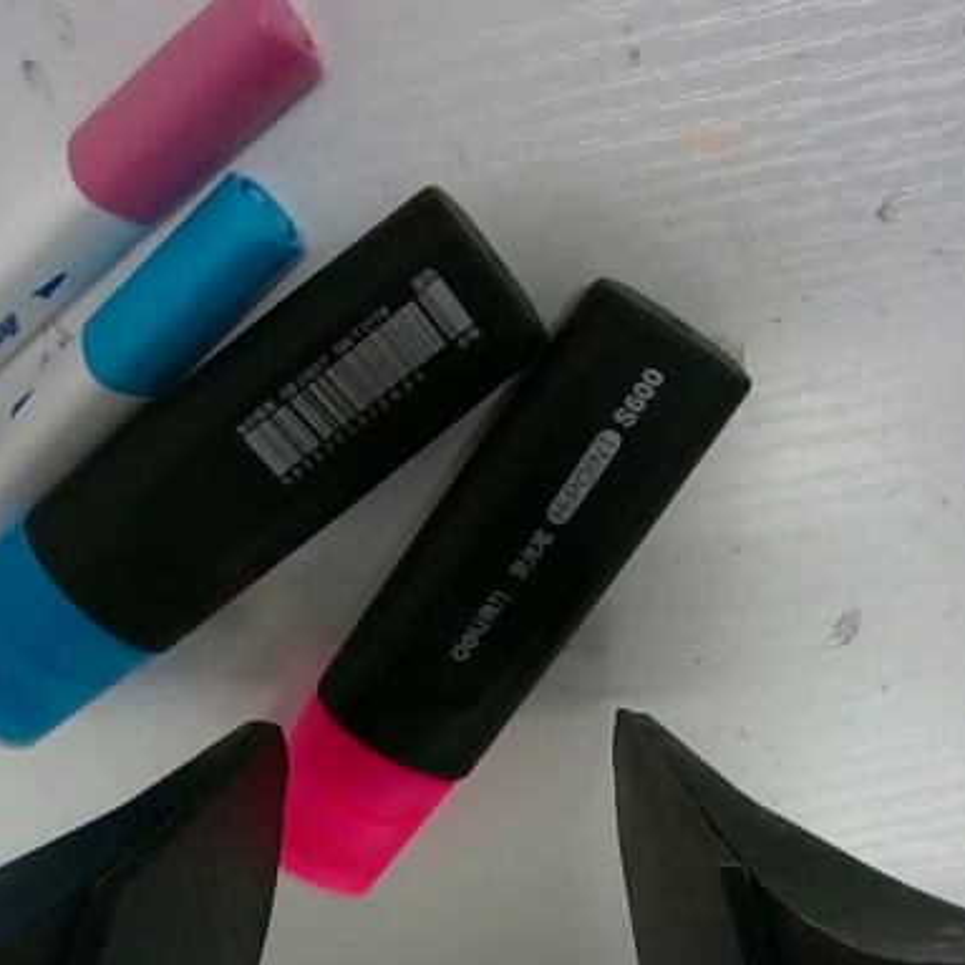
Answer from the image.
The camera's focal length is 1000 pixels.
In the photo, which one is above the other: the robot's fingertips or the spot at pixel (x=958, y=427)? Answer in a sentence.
The spot at pixel (x=958, y=427) appears above the robot's fingertips in the photo.

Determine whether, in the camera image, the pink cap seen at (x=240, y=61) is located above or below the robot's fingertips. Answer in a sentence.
The pink cap seen at (x=240, y=61) appears above the robot's fingertips in the camera image.

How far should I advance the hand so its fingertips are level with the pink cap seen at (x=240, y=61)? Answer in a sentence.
Looking down the gripper's axis, the fingertips are behind the pink cap seen at (x=240, y=61) by 3.8 cm.

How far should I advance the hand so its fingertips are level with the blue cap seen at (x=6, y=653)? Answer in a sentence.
Looking down the gripper's axis, the fingertips are behind the blue cap seen at (x=6, y=653) by 0.9 cm.

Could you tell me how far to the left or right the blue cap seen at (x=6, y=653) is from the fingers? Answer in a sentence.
The side-to-side move that centers the gripper on the blue cap seen at (x=6, y=653) is 6.5 cm left.

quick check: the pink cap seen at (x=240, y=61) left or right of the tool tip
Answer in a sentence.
Relative to the end effector, the pink cap seen at (x=240, y=61) falls on the left.

